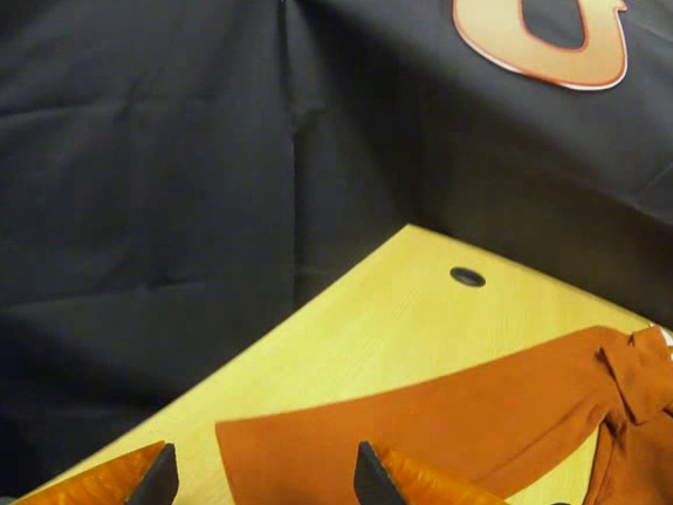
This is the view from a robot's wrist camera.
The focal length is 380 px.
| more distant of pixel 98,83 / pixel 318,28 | Pixel 318,28 |
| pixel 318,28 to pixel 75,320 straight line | 70.0 centimetres |
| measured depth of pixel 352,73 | 56.3 centimetres |
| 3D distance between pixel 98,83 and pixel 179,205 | 25.9 centimetres |
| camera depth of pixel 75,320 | 50.3 centimetres |
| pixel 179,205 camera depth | 54.4 centimetres |
